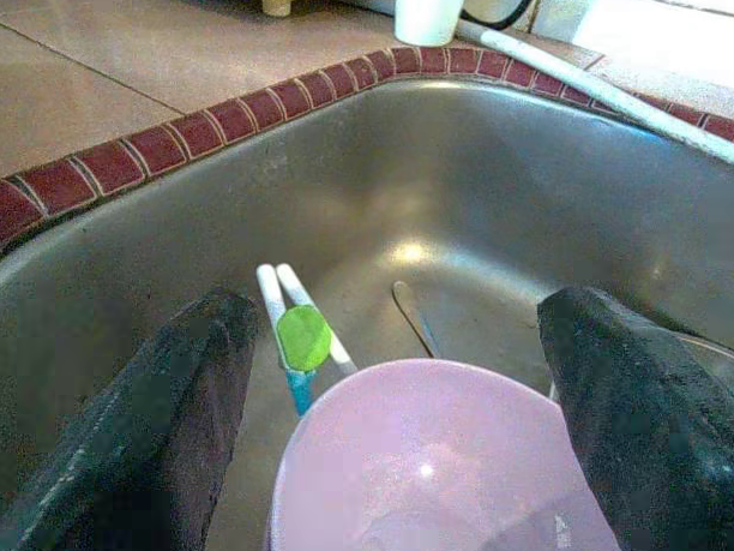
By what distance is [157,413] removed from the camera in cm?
6.1

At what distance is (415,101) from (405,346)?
0.494 ft

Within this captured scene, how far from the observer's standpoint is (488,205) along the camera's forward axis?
0.324 m

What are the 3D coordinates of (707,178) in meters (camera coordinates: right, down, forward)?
(0.178, -0.051, 0.253)

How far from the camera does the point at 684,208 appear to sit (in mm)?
266

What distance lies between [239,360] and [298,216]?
18.9cm

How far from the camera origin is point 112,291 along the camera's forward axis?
0.183 m

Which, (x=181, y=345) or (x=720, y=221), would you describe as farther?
(x=720, y=221)

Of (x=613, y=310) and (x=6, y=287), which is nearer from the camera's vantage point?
(x=613, y=310)

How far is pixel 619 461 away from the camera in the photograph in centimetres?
7.2

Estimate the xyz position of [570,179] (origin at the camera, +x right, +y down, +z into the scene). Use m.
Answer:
(0.123, -0.058, 0.293)

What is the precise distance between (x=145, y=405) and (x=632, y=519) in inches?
2.72

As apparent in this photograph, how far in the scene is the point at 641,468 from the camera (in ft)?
0.220

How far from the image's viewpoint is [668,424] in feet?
0.206

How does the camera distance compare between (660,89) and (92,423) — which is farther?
(660,89)

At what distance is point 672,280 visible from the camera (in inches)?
11.35

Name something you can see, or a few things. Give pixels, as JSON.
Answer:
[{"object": "pale purple plastic bowl", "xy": [439, 473]}, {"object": "green-tipped white utensil", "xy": [299, 335]}]

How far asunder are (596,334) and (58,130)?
199mm
